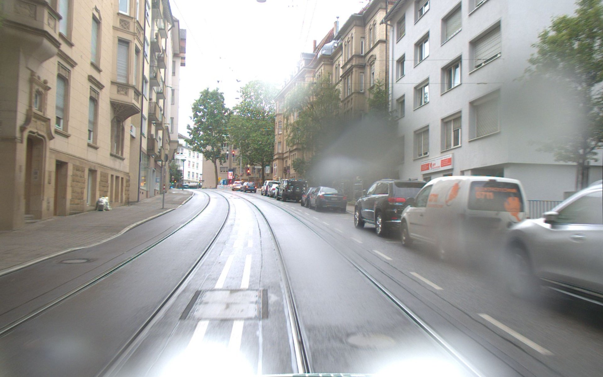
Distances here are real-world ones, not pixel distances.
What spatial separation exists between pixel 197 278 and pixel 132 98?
21.1 metres

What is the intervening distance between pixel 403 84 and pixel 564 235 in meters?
31.7

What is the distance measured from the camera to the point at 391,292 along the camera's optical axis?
7552 mm

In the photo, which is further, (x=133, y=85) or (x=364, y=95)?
(x=364, y=95)

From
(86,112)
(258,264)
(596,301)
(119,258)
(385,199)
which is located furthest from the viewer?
(86,112)

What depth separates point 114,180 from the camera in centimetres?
2732

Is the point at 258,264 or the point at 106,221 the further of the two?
the point at 106,221

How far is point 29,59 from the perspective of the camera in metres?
16.4

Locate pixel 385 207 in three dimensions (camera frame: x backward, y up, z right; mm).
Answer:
(-15572, -641, 2434)

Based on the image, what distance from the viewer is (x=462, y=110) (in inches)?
1072

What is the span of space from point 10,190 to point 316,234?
9709 mm

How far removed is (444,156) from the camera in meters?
29.1

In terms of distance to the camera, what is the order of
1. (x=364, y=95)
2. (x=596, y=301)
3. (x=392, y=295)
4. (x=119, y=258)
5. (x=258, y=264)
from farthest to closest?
(x=364, y=95) → (x=119, y=258) → (x=258, y=264) → (x=392, y=295) → (x=596, y=301)

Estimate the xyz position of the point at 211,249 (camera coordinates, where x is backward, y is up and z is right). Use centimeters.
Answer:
(-1275, -153, -239)

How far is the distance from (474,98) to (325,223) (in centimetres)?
999

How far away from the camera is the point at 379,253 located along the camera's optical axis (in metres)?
11.9

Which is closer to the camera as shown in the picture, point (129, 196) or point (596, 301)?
point (596, 301)

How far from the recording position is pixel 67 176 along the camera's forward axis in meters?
20.5

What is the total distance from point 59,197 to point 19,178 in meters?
4.35

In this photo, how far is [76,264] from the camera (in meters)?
10.2

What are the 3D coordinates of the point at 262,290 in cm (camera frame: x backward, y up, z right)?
(-782, -154, -68)

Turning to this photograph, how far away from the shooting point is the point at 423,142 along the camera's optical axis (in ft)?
110

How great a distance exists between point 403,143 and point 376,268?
28884 mm
